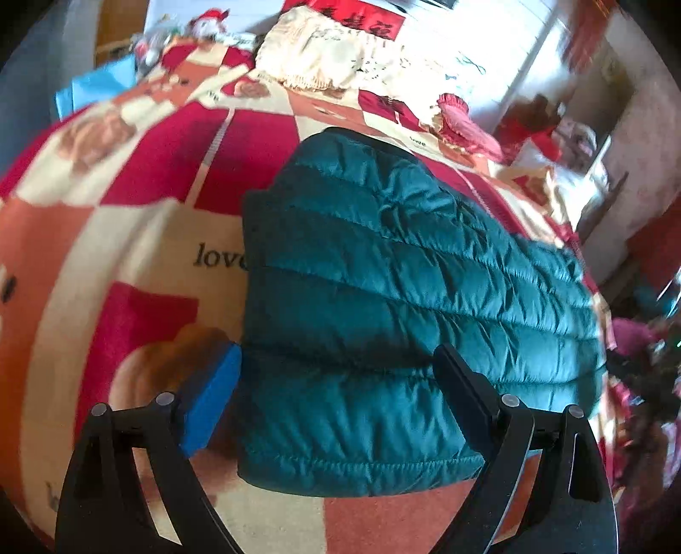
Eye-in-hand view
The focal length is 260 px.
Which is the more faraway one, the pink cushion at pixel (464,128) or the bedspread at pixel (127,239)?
the pink cushion
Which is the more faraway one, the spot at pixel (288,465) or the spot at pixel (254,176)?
the spot at pixel (254,176)
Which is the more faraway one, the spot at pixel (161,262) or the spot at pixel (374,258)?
the spot at pixel (161,262)
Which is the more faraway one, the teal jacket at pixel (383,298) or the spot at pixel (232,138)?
the spot at pixel (232,138)
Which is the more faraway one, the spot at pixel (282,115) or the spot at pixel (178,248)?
the spot at pixel (282,115)
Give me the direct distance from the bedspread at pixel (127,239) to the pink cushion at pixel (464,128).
1.067 m
